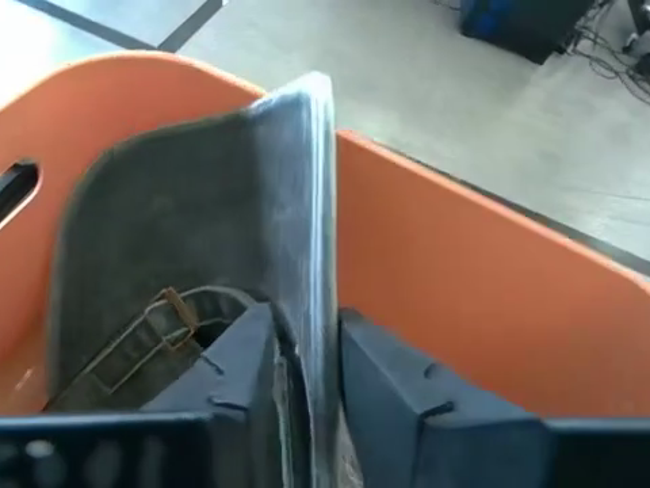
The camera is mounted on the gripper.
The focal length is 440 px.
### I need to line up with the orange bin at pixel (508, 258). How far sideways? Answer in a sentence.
My estimate is 0.095 m right.

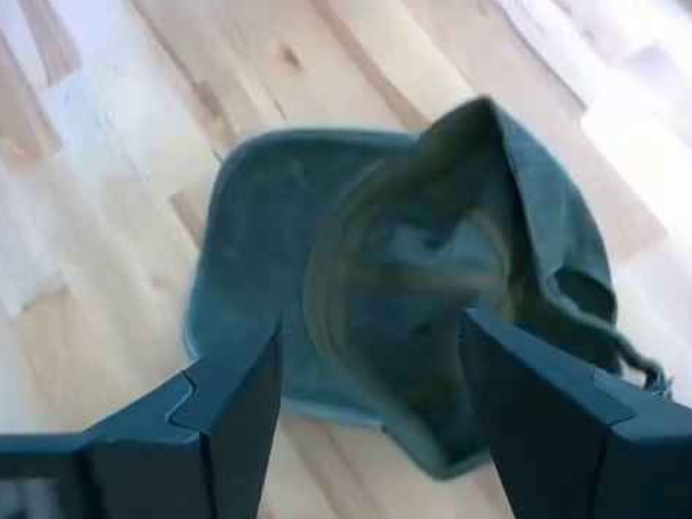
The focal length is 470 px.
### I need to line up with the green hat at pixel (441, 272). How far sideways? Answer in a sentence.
My estimate is 0.045 m right.

